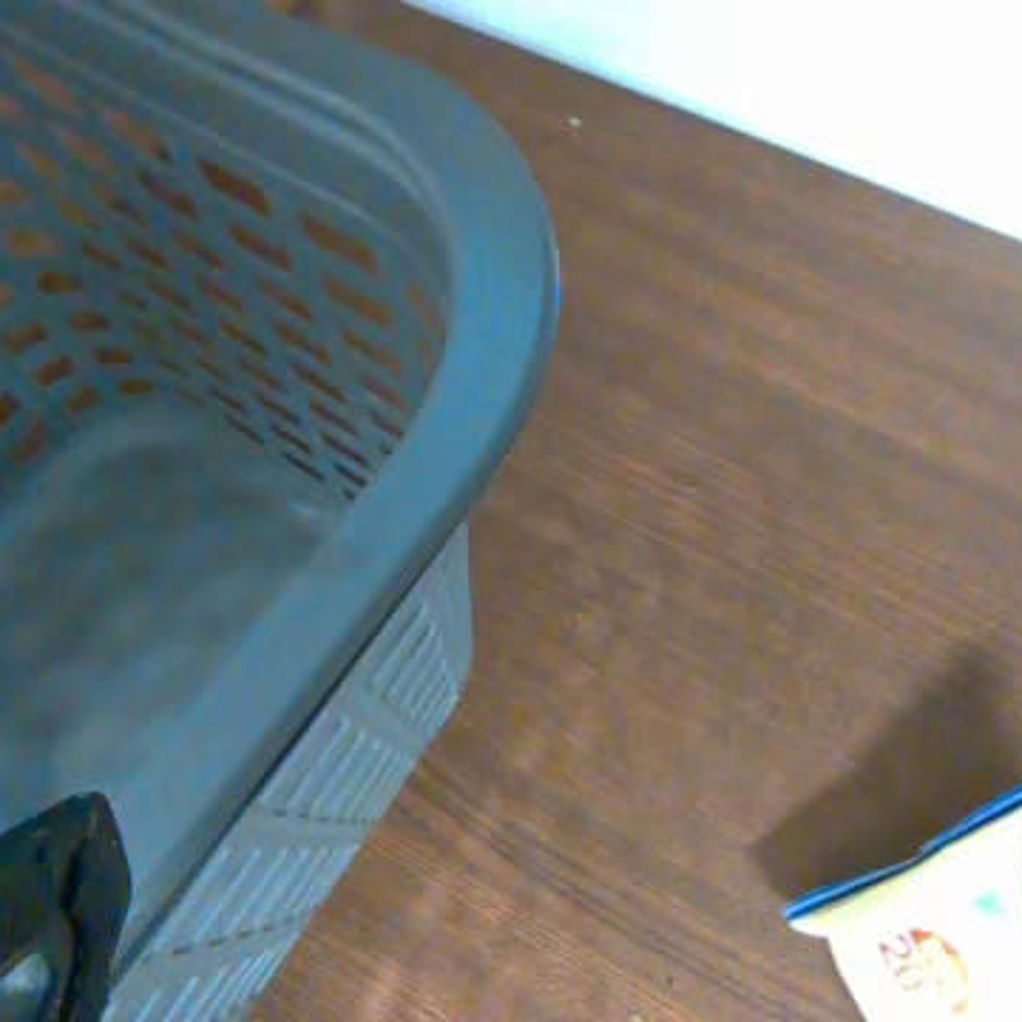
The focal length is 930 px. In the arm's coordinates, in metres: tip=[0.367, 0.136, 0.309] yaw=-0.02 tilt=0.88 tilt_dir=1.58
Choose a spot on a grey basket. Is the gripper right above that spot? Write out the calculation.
Grey basket: at (100, 427)
Spot straight below the gripper: (606, 903)
Gap right in the image ~ -0.248 m
Gap up in the image ~ 0.211 m
Image right, in the arm's axes = (cos(yaw), sin(yaw)) = (cos(-0.02), sin(-0.02)) = (1.000, -0.020)
Image up, in the arm's axes = (-sin(yaw), cos(yaw)) = (0.020, 1.000)
Move = gap right * image right + gap up * image up = -0.248 * (1.000, -0.020) + 0.211 * (0.020, 1.000) = (-0.244, 0.216) m
Goal = tip + move = (0.367, 0.136) + (-0.244, 0.216) = (0.123, 0.352) m
Distance to move = sqrt((-0.244)**2 + 0.216**2) = 0.326 m
Lined up (within 0.02 m)? 0.326 >= 0.02, so no
